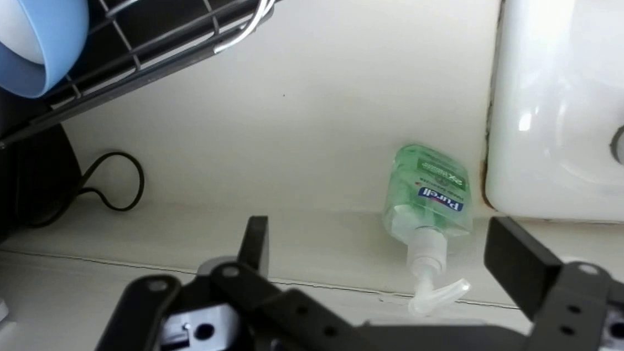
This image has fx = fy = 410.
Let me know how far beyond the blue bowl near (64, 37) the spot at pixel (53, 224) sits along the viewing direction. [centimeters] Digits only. 23.3
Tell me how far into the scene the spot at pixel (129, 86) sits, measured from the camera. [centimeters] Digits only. 30.2
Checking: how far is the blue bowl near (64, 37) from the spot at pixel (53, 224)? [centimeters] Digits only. 32.5
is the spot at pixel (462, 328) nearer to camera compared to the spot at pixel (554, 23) yep
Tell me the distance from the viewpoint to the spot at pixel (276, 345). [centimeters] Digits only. 9.1
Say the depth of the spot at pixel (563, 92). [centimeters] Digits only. 32.2
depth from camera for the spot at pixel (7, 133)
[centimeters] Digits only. 36.7
